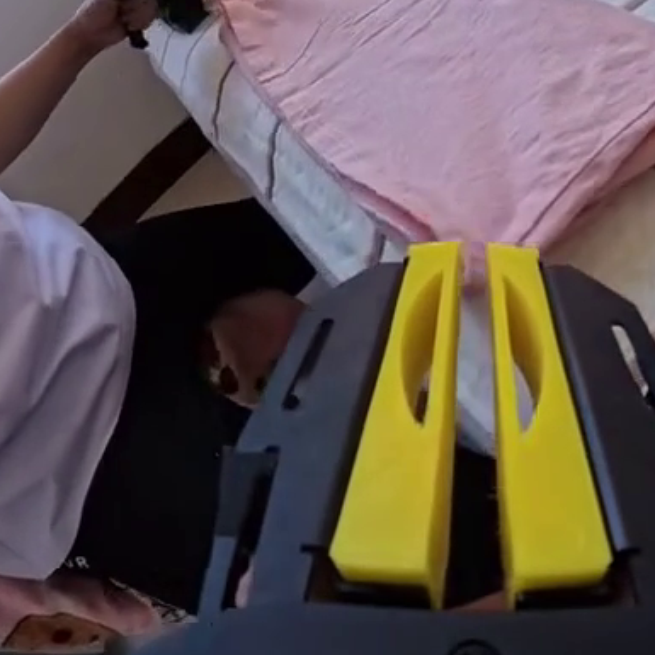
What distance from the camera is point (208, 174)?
54.96 inches

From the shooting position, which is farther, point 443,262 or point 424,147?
point 424,147

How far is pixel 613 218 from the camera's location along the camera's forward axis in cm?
19.1

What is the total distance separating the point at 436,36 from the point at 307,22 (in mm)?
168

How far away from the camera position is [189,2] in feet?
1.866

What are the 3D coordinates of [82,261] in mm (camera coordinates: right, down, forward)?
(-229, -57, 424)

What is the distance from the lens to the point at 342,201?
30.3 centimetres

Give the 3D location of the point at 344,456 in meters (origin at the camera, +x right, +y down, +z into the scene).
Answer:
(0.002, 0.021, 0.076)

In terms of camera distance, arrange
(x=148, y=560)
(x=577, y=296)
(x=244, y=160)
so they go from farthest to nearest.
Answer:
(x=244, y=160), (x=148, y=560), (x=577, y=296)

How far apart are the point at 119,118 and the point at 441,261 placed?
1.443 m

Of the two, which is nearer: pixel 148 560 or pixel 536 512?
pixel 536 512

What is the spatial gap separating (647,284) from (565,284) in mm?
113

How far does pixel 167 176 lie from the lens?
4.714 ft

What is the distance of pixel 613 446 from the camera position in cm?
6.4

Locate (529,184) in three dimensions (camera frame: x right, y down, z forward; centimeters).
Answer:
(9.1, -6.7, 20.1)

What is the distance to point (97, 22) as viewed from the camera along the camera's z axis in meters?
0.472

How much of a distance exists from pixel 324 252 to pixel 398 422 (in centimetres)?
26.3

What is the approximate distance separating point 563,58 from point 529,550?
0.861 feet

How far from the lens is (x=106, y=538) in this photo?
0.354 meters

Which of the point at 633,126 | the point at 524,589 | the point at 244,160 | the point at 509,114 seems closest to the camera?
the point at 524,589

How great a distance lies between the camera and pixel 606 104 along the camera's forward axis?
7.40 inches

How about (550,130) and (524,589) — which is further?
(550,130)

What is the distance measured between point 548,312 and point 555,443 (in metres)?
0.033
